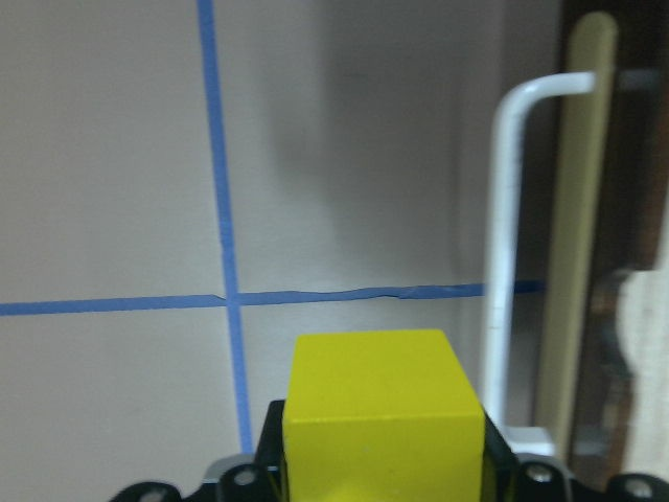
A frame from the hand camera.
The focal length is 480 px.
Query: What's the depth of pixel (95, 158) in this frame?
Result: The estimated depth of pixel (95, 158) from the camera is 337 mm.
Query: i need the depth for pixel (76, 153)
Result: From the viewpoint of this photo, pixel (76, 153) is 336 mm away.
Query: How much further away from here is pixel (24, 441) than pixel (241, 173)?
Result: The depth offset of pixel (24, 441) relative to pixel (241, 173) is 57 mm.
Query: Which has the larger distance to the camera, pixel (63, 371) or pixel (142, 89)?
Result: Between pixel (63, 371) and pixel (142, 89), the object deeper in the scene is pixel (63, 371).
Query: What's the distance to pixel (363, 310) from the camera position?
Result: The distance from the camera to pixel (363, 310) is 371 mm.
